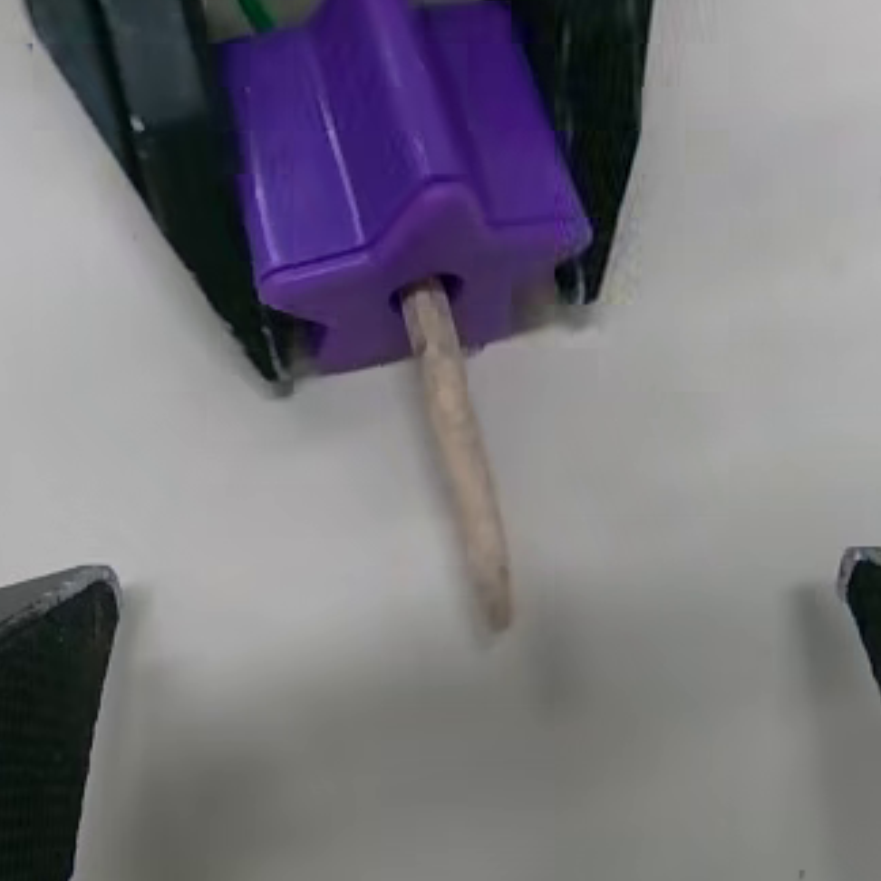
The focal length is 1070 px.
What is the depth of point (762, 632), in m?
0.111
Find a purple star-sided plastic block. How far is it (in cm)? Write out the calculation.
Pixel: (390, 161)
Endpoints: (243, 210), (539, 101)
Size in pixels = sqrt((539 - 243)**2 + (210 - 101)**2) = 315 px
Real size ~ 3.1 cm
Depth = focal length * real size / size in pixels = 1070 * 3.1 / 315 = 10.5 cm
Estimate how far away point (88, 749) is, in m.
0.092
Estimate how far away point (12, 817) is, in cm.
7.5
